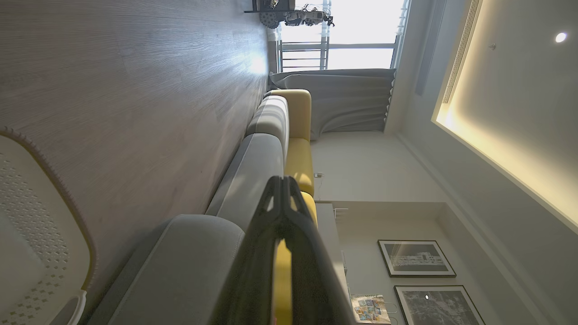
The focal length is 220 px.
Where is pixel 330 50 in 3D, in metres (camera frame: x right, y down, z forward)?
(0.700, -1.720, 3.576)

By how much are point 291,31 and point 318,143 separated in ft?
5.861

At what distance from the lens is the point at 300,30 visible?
11.139 feet

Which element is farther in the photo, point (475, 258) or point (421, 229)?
point (421, 229)

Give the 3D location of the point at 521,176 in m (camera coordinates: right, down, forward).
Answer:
(2.305, 0.197, 2.072)

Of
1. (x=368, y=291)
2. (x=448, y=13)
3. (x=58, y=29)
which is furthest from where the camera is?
(x=448, y=13)

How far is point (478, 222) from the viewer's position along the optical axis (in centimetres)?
233.1

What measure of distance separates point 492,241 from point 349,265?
1476 mm

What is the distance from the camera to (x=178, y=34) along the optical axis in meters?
0.888

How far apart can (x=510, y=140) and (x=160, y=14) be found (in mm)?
3153

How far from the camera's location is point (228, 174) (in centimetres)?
133.6

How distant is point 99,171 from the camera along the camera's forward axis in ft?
1.757

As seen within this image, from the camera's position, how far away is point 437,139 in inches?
124.30

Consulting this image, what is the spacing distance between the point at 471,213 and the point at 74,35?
335.3 cm

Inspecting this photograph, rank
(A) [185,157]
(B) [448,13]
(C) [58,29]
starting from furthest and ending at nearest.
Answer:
(B) [448,13], (A) [185,157], (C) [58,29]

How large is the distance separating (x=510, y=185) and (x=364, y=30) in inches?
110.05

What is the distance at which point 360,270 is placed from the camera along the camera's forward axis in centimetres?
204.7

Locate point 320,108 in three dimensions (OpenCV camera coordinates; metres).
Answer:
(0.556, -0.799, 3.715)

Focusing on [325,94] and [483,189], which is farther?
[325,94]

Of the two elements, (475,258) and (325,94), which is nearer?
(475,258)

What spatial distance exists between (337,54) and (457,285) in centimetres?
338.0

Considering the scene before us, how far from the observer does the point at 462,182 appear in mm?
2675

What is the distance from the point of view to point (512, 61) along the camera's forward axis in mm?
2222
